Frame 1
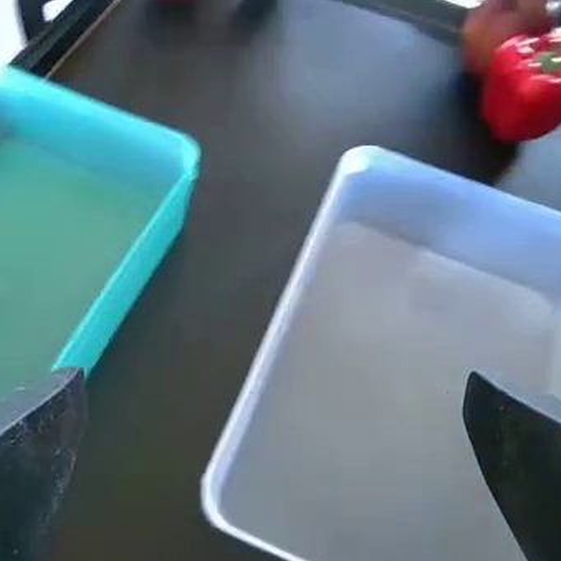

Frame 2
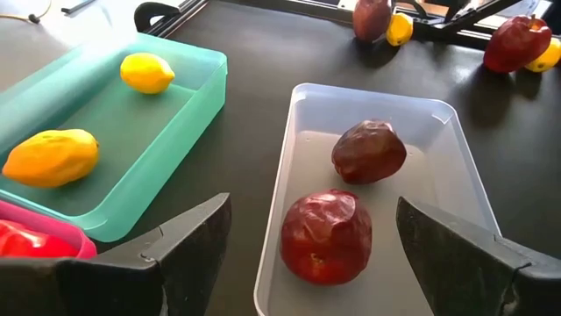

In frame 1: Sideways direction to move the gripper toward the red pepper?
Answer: right
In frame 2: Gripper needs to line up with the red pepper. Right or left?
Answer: left
